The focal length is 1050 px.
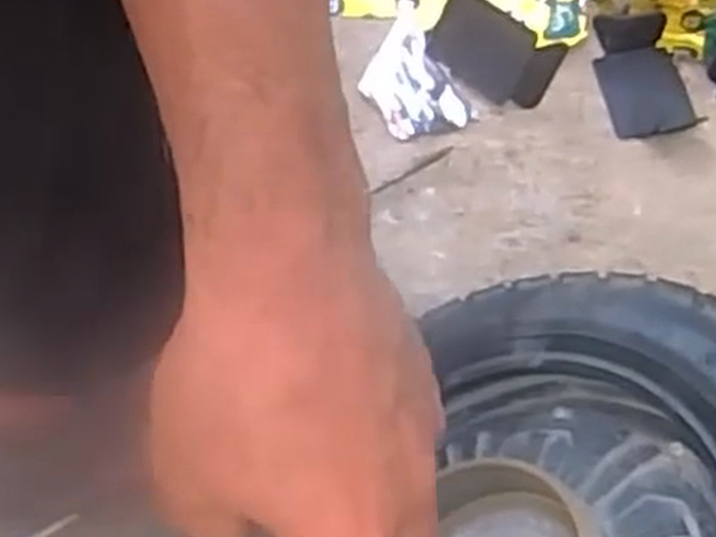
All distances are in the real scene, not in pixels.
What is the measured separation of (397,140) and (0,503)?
35.9 cm

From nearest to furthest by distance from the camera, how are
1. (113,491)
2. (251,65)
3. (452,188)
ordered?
(251,65)
(113,491)
(452,188)

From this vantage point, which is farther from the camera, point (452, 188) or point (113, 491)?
point (452, 188)

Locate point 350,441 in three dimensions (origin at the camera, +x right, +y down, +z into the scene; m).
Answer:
(-0.002, 0.047, 0.287)

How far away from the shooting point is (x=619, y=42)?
80.9 centimetres

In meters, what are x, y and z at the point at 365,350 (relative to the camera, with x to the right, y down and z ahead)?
(0.002, 0.023, 0.291)

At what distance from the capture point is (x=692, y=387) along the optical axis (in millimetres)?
469

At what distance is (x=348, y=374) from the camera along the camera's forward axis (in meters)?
0.287

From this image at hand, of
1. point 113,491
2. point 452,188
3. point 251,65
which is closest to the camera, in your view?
point 251,65

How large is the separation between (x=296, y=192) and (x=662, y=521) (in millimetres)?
272

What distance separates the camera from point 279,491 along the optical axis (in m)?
0.291

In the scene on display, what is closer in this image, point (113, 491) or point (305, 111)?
point (305, 111)

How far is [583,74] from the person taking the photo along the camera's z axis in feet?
2.607

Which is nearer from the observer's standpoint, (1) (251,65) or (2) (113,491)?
(1) (251,65)

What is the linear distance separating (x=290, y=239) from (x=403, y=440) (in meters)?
0.072

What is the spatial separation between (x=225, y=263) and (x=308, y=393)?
0.137 ft

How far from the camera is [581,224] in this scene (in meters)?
0.734

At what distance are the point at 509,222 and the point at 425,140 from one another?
0.088 meters

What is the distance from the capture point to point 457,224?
731 millimetres

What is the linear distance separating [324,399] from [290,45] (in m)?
0.094

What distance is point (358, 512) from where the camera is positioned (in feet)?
0.961

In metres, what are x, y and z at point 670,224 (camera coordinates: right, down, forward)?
(0.218, -0.031, 0.728)

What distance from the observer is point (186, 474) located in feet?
0.972
